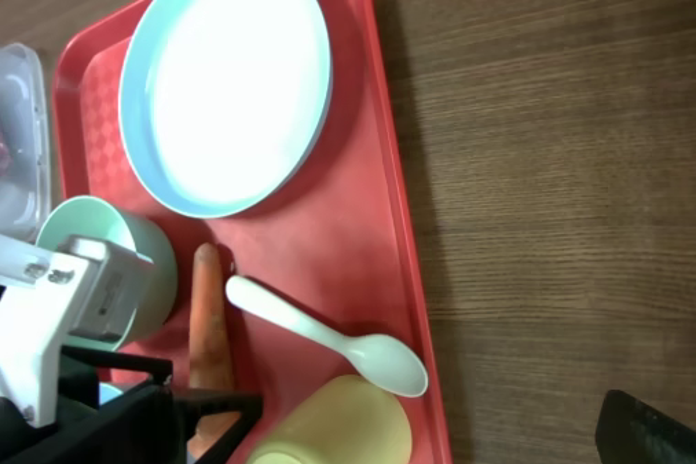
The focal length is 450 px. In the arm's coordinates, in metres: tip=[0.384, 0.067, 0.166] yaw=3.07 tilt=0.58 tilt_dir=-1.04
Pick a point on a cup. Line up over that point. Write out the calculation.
Cup: at (87, 218)
Where the gripper would land: (488, 318)
Error right in the image ≈ -0.294 m
Error up in the image ≈ 0.063 m
Image right, in the arm's axes = (cos(yaw), sin(yaw)) = (cos(3.07), sin(3.07)) = (-0.997, 0.072)
Image up, in the arm's axes = (-sin(yaw), cos(yaw)) = (-0.072, -0.997)
Move = error right × image right + error up × image up = -0.294 × (-0.997, 0.072) + 0.063 × (-0.072, -0.997) = (0.289, -0.084) m
New position = tip + move = (0.384, 0.067) + (0.289, -0.084) = (0.673, -0.017) m
Distance to move = √(0.289² + (-0.084)²) = 0.301 m
Lined up already (within 0.02 m)? 0.301 ≥ 0.02, so no
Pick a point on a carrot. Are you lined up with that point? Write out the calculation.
Carrot: at (212, 372)
Where the gripper would land: (488, 318)
Error right in the image ≈ -0.177 m
Error up in the image ≈ -0.043 m
Image right, in the arm's axes = (cos(yaw), sin(yaw)) = (cos(3.07), sin(3.07)) = (-0.997, 0.072)
Image up, in the arm's axes = (-sin(yaw), cos(yaw)) = (-0.072, -0.997)
Move = error right × image right + error up × image up = -0.177 × (-0.997, 0.072) + (-0.043) × (-0.072, -0.997) = (0.180, 0.030) m
New position = tip + move = (0.384, 0.067) + (0.180, 0.030) = (0.564, 0.097) m
Distance to move = √(0.180² + 0.030²) = 0.182 m
Lined up (within 0.02 m)? 0.182 ≥ 0.02, so no
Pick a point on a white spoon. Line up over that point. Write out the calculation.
White spoon: at (383, 358)
Where the gripper would land: (488, 318)
Error right in the image ≈ -0.059 m
Error up in the image ≈ -0.025 m
Image right, in the arm's axes = (cos(yaw), sin(yaw)) = (cos(3.07), sin(3.07)) = (-0.997, 0.072)
Image up, in the arm's axes = (-sin(yaw), cos(yaw)) = (-0.072, -0.997)
Move = error right × image right + error up × image up = -0.059 × (-0.997, 0.072) + (-0.025) × (-0.072, -0.997) = (0.061, 0.021) m
New position = tip + move = (0.384, 0.067) + (0.061, 0.021) = (0.445, 0.088) m
Distance to move = √(0.061² + 0.021²) = 0.065 m
Lined up already (within 0.02 m)? 0.065 ≥ 0.02, so no
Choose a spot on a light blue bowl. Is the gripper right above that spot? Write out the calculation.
Light blue bowl: at (147, 35)
Where the gripper would land: (488, 318)
Error right in the image ≈ -0.251 m
Error up in the image ≈ 0.203 m
Image right, in the arm's axes = (cos(yaw), sin(yaw)) = (cos(3.07), sin(3.07)) = (-0.997, 0.072)
Image up, in the arm's axes = (-sin(yaw), cos(yaw)) = (-0.072, -0.997)
Move = error right × image right + error up × image up = -0.251 × (-0.997, 0.072) + 0.203 × (-0.072, -0.997) = (0.236, -0.220) m
New position = tip + move = (0.384, 0.067) + (0.236, -0.220) = (0.620, -0.153) m
Distance to move = √(0.236² + (-0.220)²) = 0.323 m
Lined up (within 0.02 m)? 0.323 ≥ 0.02, so no
